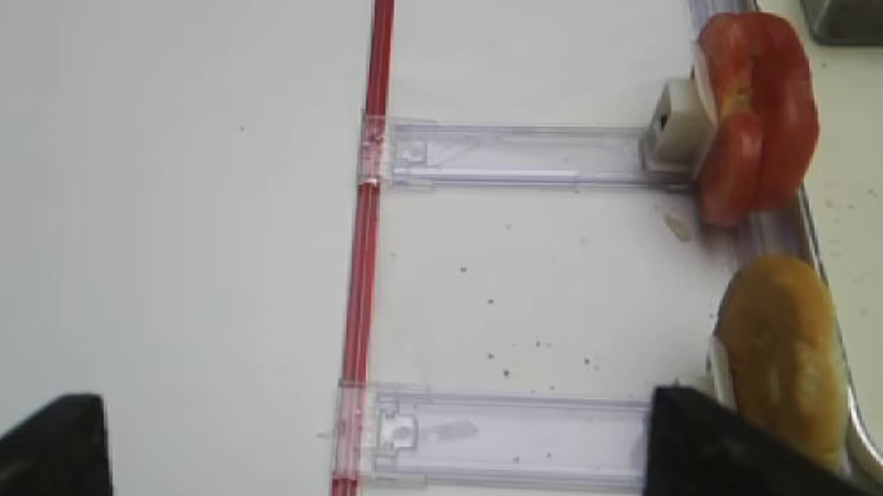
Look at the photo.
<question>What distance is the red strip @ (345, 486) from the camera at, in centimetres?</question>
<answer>33.0</answer>
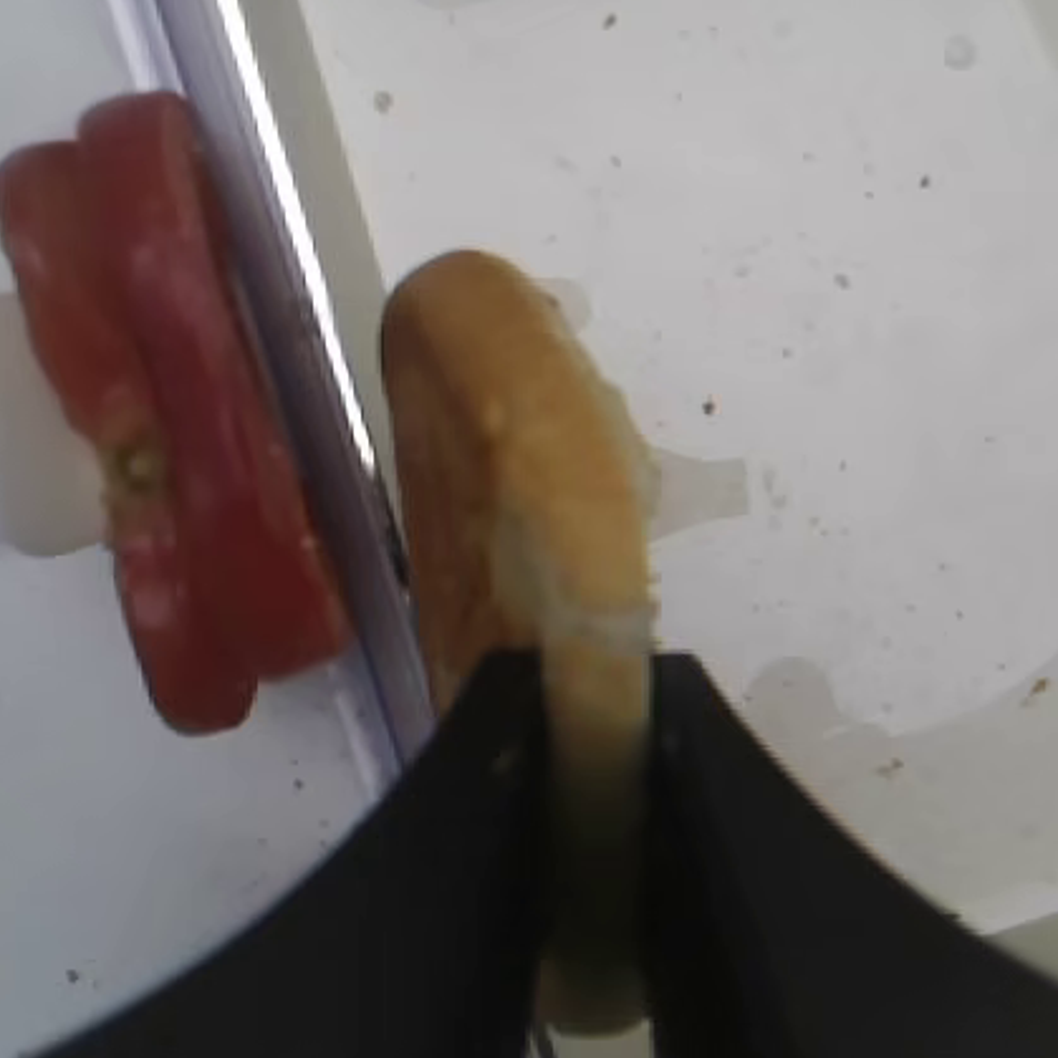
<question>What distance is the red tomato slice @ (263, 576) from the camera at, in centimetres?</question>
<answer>17.2</answer>
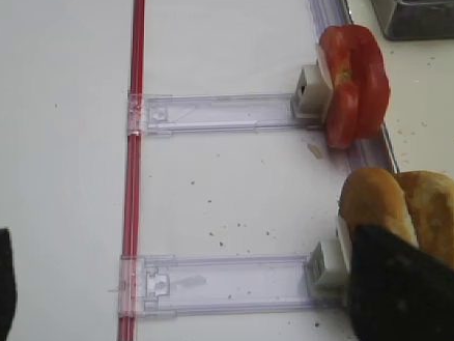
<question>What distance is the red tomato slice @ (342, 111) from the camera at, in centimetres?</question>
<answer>34.2</answer>
